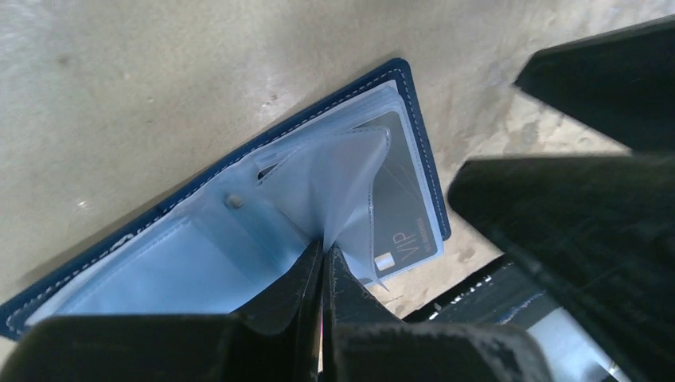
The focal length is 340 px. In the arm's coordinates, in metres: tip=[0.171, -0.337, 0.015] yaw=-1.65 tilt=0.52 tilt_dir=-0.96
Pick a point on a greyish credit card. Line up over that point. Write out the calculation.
Greyish credit card: pixel (403, 235)
Where the gripper would land: (316, 238)
Error right in the image ≈ 0.041 m
Error up in the image ≈ -0.004 m
Image right, in the arm's axes = (cos(yaw), sin(yaw)) = (cos(-1.65), sin(-1.65)) = (-0.079, -0.997)
Image up, in the arm's axes = (-sin(yaw), cos(yaw)) = (0.997, -0.079)
Move = error right × image right + error up × image up = 0.041 × (-0.079, -0.997) + (-0.004) × (0.997, -0.079) = (-0.007, -0.041) m
Target = tip + move = (0.171, -0.337) + (-0.007, -0.041) = (0.164, -0.378) m
Length of the move = √((-0.007)² + (-0.041)²) = 0.042 m
Lined up before moving (within 0.02 m)? 0.042 ≥ 0.02, so no
